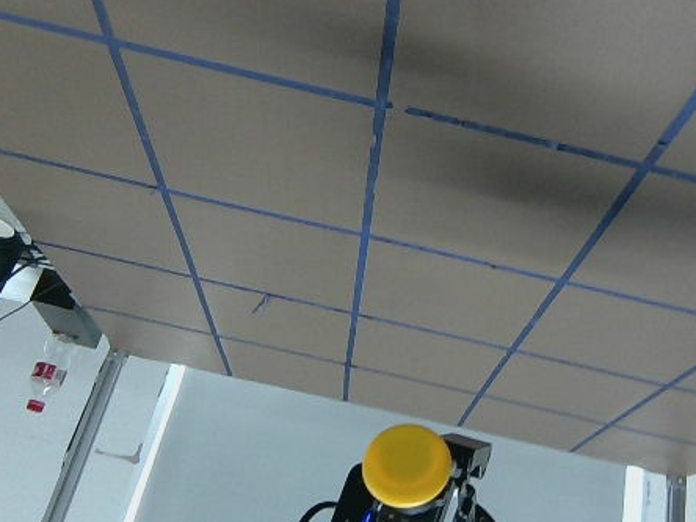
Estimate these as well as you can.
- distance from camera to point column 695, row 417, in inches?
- I'd say 44.6in.
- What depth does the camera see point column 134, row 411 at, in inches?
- Somewhere near 100.3in.
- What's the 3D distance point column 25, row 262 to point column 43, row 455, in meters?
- 1.407m
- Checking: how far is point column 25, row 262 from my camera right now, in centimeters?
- Depth: 128.1cm.
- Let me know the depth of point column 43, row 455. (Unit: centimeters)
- I'd estimate 245.2cm.
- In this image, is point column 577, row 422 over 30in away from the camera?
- Yes.
